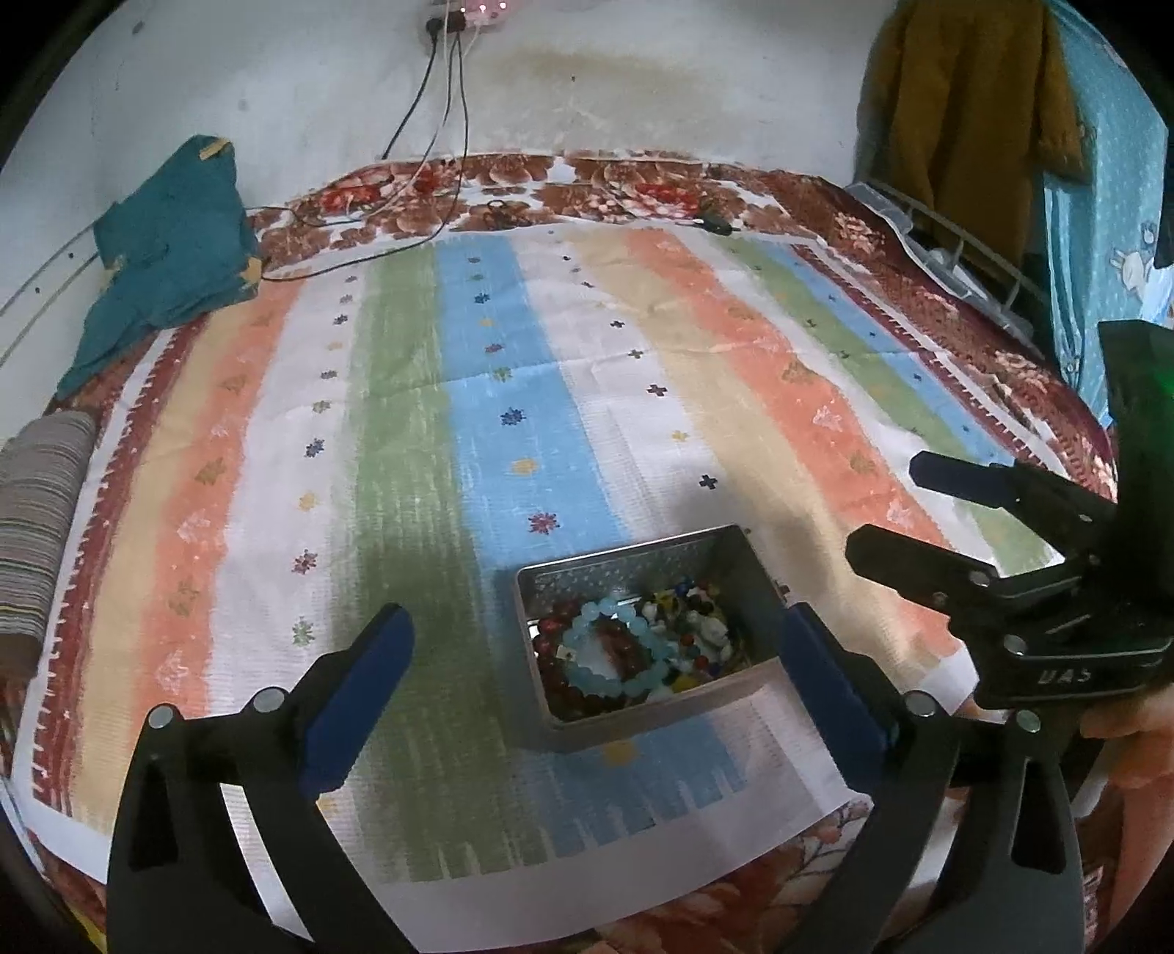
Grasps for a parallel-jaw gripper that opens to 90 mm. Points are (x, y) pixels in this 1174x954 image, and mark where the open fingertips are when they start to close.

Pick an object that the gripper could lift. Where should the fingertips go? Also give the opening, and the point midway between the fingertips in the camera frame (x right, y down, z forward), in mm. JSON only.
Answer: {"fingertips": [[657, 687], [677, 733]], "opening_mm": 29, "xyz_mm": [40, 123, 222]}

